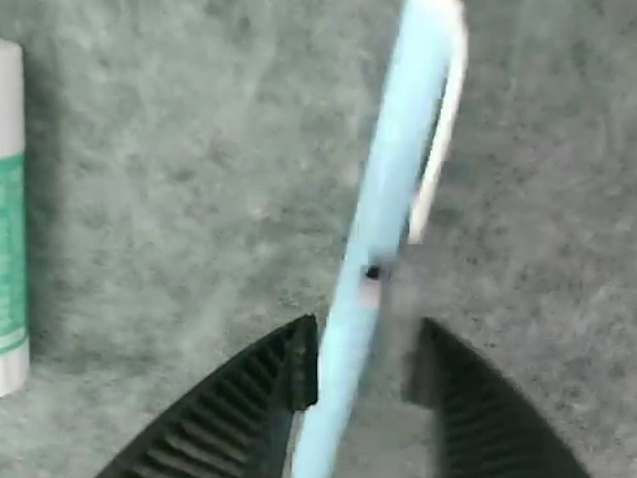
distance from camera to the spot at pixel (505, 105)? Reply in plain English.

About 13.5 cm from the camera.

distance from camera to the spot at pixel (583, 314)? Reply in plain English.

About 14.9 cm from the camera.

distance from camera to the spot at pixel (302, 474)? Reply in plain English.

About 16.8 cm from the camera.

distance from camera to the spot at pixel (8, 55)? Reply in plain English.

About 13.2 cm from the camera.

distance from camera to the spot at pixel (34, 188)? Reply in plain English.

About 15.0 cm from the camera.

